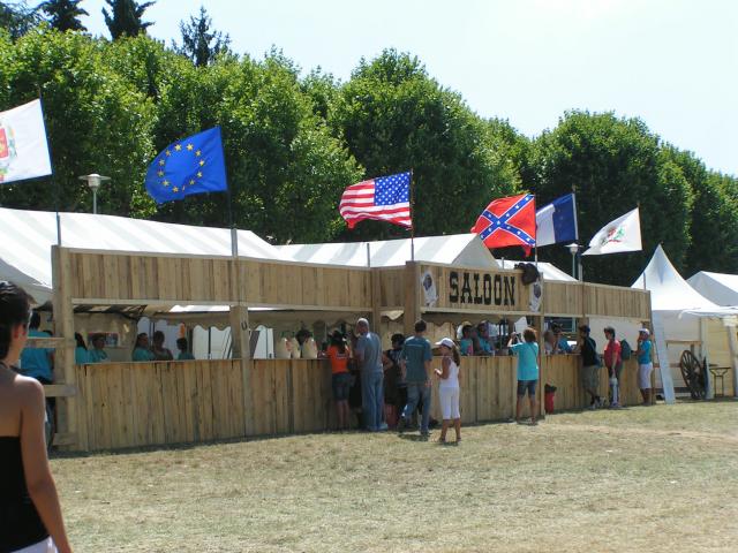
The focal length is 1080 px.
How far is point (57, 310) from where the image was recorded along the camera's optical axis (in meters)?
13.8

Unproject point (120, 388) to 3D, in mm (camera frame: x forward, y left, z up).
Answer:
(14617, 3351, -1516)

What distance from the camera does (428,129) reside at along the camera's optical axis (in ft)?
135

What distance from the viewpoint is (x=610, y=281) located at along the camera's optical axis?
49.8m

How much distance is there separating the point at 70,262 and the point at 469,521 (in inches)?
282

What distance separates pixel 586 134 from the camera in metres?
49.2

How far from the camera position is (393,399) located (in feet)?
59.5

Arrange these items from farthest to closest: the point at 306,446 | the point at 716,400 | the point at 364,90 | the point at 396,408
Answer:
the point at 364,90
the point at 716,400
the point at 396,408
the point at 306,446

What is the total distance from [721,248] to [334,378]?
43909mm

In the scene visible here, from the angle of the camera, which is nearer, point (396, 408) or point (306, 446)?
point (306, 446)

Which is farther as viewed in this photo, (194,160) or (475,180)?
(475,180)

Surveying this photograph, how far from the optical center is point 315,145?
3594 cm

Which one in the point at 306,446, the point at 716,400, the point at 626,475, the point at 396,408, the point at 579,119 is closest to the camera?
the point at 626,475

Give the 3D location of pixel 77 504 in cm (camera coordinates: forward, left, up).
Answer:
(973, 261, -204)

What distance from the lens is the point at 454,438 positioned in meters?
16.0

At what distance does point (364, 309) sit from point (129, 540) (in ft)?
34.8

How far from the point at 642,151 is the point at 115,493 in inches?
1665

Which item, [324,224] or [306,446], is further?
[324,224]

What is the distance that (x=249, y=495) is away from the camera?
34.1ft

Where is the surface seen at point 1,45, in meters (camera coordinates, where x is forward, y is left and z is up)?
(29.55, 10.01, 6.30)

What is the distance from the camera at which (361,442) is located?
48.9 feet

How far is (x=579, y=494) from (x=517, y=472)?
1.72 meters

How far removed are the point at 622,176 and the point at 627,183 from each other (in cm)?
40
